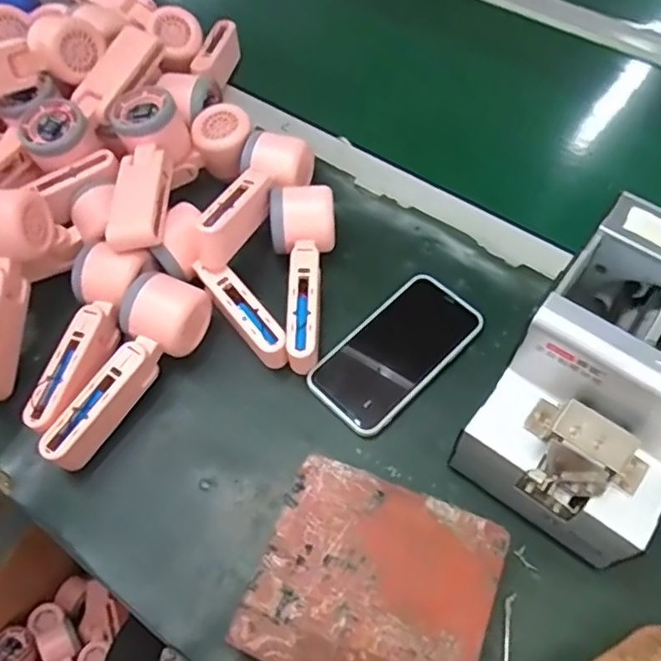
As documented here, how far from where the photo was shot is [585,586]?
422 millimetres

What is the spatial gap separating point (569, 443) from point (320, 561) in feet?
0.566

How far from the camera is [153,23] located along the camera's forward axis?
62.5 cm

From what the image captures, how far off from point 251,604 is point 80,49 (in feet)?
1.614

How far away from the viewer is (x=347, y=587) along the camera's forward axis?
38.6 cm

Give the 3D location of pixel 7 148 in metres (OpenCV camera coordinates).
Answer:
(-0.290, -0.163, 0.550)

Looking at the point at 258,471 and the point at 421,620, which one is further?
the point at 258,471

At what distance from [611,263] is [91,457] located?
401 mm

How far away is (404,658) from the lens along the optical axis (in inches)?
14.43

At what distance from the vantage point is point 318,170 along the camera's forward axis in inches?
22.94

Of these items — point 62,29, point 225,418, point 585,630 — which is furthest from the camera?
point 62,29

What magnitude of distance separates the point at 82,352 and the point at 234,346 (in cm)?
11.7

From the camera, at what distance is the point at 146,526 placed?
1.475ft

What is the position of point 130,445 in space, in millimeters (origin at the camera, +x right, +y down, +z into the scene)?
(-158, 91, 485)

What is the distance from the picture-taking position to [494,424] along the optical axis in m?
0.395

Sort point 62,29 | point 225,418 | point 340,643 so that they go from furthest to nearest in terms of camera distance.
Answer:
point 62,29 → point 225,418 → point 340,643

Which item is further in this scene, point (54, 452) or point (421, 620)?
point (54, 452)

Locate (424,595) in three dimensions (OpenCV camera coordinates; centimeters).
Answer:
(5.9, 16.6, 38.3)

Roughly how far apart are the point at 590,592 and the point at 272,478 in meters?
0.238

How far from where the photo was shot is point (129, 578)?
17.23 inches

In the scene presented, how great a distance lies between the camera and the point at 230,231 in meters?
0.496

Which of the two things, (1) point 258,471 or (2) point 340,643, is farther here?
(1) point 258,471

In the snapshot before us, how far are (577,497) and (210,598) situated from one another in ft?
0.862
